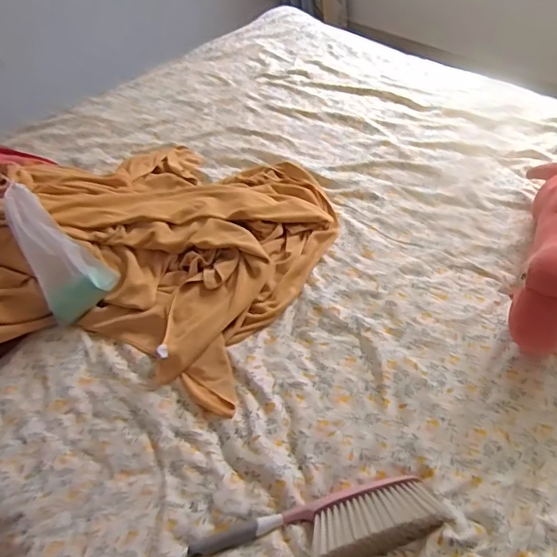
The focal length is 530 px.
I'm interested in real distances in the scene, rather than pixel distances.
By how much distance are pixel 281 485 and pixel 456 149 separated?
948 millimetres

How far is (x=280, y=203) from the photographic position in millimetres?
1227

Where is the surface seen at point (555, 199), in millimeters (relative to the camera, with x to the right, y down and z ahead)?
(569, -164, 1028)

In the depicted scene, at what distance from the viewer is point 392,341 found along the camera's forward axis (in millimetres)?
999

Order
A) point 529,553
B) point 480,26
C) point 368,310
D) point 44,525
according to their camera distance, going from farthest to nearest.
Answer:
point 480,26, point 368,310, point 44,525, point 529,553

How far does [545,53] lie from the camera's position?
2.307 m

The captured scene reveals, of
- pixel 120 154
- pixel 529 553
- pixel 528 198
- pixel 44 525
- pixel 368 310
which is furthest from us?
pixel 120 154

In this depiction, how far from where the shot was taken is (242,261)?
1.118 meters

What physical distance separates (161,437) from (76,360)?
250 millimetres

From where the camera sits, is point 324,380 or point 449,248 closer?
point 324,380

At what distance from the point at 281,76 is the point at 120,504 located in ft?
4.209

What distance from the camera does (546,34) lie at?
227.0 centimetres

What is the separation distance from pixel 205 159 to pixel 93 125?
0.352 metres

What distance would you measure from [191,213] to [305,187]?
27.4cm

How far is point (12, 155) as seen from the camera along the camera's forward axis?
1528 mm

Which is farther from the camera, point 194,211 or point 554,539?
point 194,211

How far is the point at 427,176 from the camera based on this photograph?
1.303 meters

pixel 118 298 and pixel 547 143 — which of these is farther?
pixel 547 143

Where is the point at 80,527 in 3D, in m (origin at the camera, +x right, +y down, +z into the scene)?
(-0.298, 0.382, 0.871)

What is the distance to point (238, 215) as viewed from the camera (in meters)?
1.190

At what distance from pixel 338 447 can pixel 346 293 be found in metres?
0.332

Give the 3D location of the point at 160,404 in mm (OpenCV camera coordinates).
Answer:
(-207, 225, 997)

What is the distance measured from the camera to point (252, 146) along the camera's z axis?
1457 millimetres
